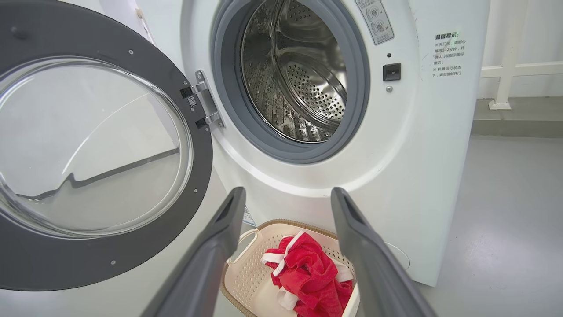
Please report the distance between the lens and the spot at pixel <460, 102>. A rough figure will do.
24 cm.
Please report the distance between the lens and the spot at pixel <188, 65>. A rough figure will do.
48 cm.
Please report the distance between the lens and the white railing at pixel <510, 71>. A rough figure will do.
73 cm.
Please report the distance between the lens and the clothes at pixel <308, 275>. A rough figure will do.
39 cm.
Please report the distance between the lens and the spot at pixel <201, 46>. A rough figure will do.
44 cm.
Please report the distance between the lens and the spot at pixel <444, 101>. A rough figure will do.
25 cm.
